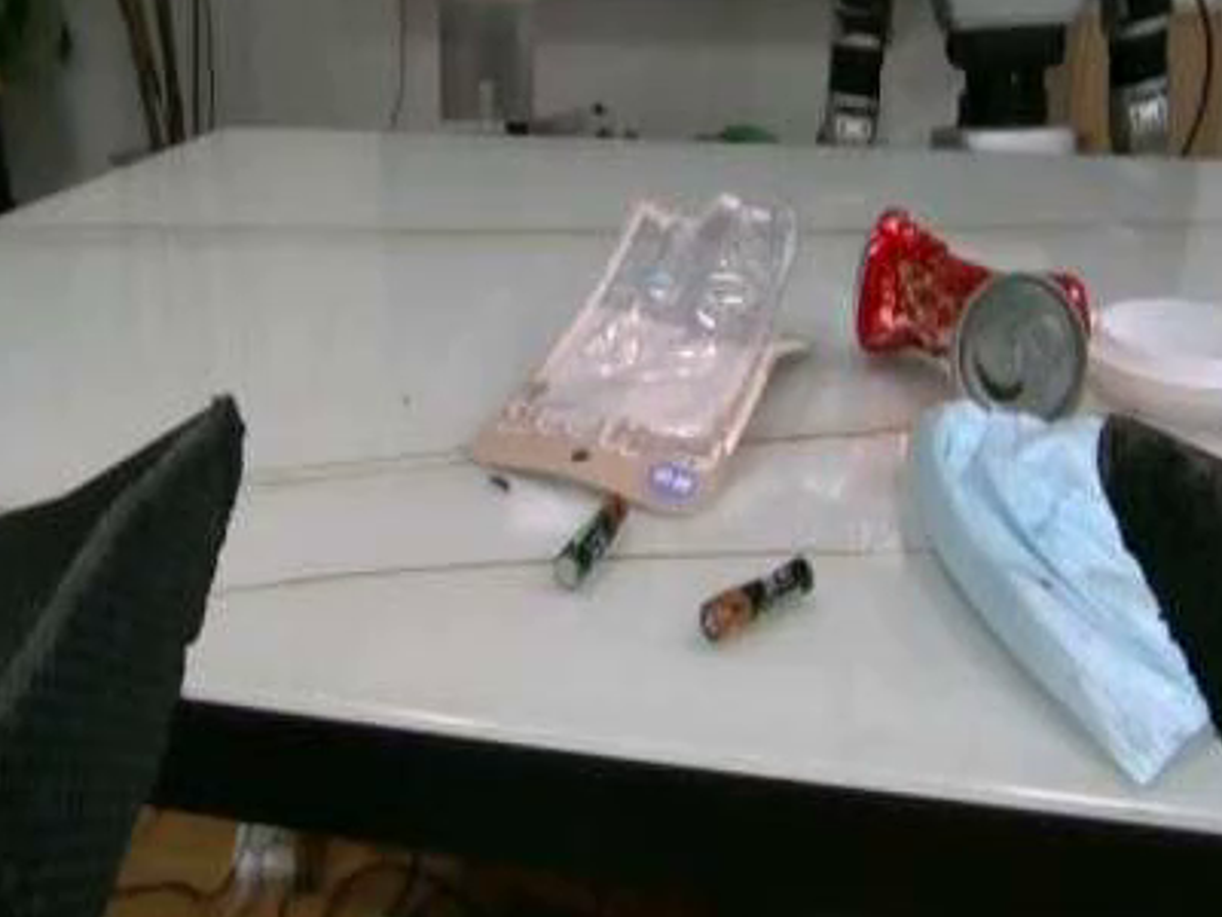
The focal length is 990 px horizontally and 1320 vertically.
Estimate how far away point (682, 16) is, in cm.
256.9
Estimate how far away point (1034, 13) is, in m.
0.972
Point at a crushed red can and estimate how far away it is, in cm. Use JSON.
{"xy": [1009, 334], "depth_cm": 40.0}
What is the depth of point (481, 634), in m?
0.302
